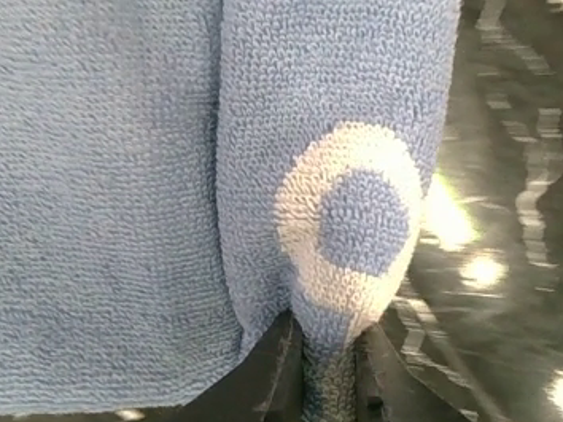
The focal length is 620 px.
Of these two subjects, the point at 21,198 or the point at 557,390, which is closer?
the point at 21,198

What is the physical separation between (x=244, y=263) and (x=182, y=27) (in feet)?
0.18

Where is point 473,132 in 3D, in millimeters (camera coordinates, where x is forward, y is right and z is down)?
(157, 49, -20)

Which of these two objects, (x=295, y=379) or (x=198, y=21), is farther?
(x=198, y=21)

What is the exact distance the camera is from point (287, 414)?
0.11 meters

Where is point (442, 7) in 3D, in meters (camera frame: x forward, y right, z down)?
(0.127, 0.033, -0.042)

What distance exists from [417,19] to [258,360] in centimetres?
7.5

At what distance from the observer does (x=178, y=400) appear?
15.8cm

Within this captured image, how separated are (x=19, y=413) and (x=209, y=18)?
10.6 centimetres

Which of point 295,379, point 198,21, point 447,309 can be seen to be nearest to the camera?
point 295,379

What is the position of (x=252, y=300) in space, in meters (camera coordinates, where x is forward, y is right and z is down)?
(0.144, -0.007, 0.021)

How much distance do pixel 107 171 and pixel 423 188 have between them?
73 millimetres

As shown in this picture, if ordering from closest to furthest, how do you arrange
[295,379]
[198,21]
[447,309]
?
[295,379] < [198,21] < [447,309]

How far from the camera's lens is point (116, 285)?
0.15 m

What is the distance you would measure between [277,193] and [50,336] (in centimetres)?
6.8

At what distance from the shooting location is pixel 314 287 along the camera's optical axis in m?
0.13

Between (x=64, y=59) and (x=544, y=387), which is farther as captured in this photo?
(x=544, y=387)

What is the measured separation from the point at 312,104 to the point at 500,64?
0.06m

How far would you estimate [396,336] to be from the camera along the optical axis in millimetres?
169

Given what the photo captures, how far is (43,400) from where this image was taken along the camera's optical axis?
0.16 metres

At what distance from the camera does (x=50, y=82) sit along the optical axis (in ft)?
0.48

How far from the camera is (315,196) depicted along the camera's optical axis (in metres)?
0.13

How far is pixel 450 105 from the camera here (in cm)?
15.5
